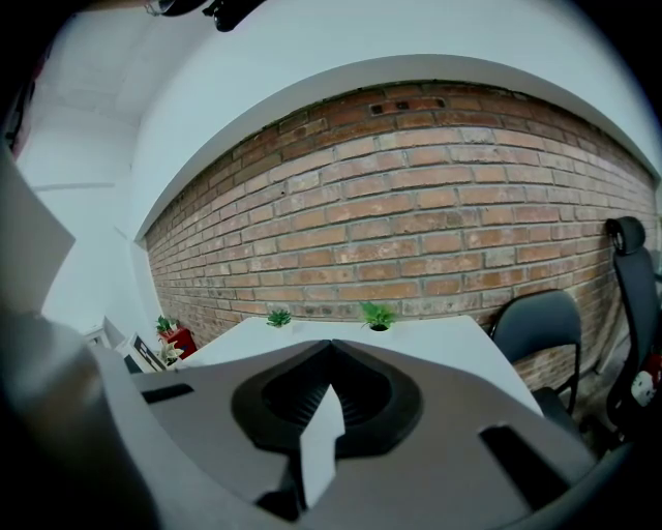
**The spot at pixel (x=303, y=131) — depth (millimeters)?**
398mm

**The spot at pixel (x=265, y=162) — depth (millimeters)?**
458mm

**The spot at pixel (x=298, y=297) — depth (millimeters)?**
511mm

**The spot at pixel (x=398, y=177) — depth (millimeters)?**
352mm

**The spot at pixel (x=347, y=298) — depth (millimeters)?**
457mm

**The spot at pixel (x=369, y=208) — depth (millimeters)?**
390mm

